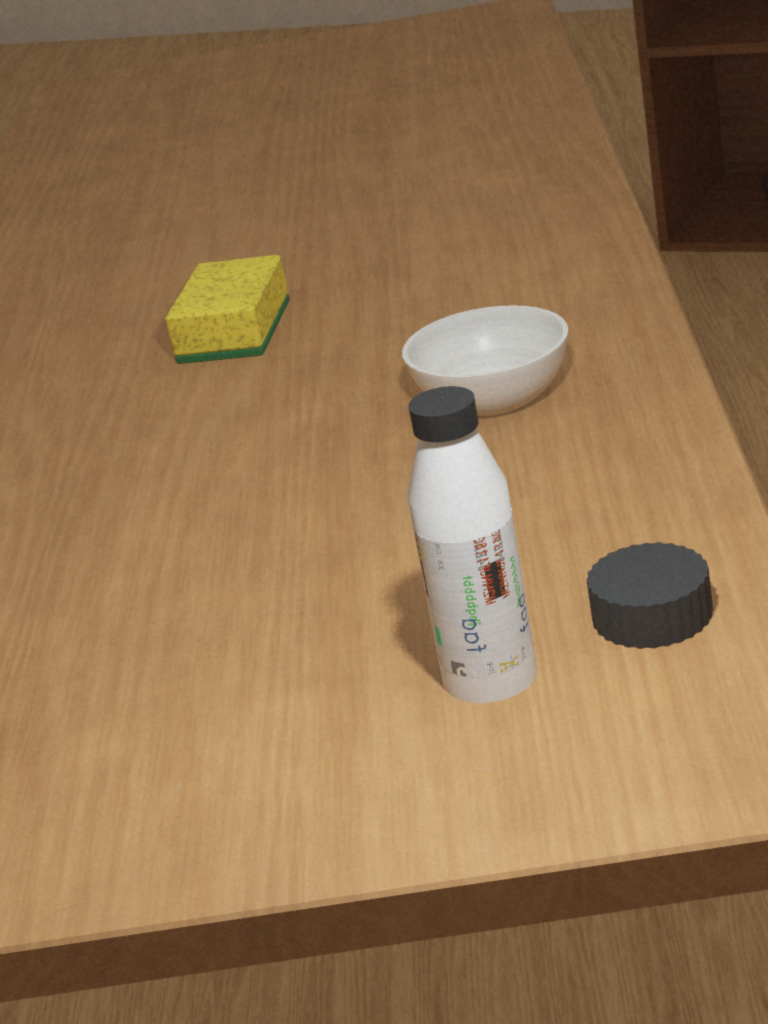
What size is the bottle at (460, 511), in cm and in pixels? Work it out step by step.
Actual size ≈ 15.4 cm
Edges: (439, 387), (493, 701)
Apparent size = √((493 - 439)² + (701 - 387)²) = 319 px
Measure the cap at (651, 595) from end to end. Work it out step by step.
Actual size ≈ 5.8 cm
Edges: (590, 604), (710, 587)
Apparent size = √((710 - 590)² + (604 - 587)²) = 121 px
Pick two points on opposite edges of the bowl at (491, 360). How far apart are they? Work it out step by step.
Actual size ≈ 9.6 cm
Edges: (411, 374), (565, 348)
Apparent size = √((565 - 411)² + (374 - 348)²) = 156 px
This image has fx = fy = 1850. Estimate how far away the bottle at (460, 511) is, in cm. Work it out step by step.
Distance = focal length · actual size / apparent size = 1850 · 15.4 / 319 = 89.3 cm
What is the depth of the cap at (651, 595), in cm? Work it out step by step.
Distance = focal length · actual size / apparent size = 1850 · 5.8 / 121 = 88.7 cm
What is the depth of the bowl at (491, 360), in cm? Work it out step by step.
Distance = focal length · actual size / apparent size = 1850 · 9.6 / 156 = 113.8 cm
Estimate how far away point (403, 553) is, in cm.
101.6
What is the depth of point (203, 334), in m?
1.292
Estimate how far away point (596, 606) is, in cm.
90.2
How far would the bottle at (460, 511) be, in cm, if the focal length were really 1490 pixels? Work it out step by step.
Distance = focal length · actual size / apparent size = 1490 · 15.4 / 319 = 71.9 cm
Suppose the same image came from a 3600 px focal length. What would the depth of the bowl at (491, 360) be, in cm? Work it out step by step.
Distance = focal length · actual size / apparent size = 3600 · 9.6 / 156 = 221.5 cm
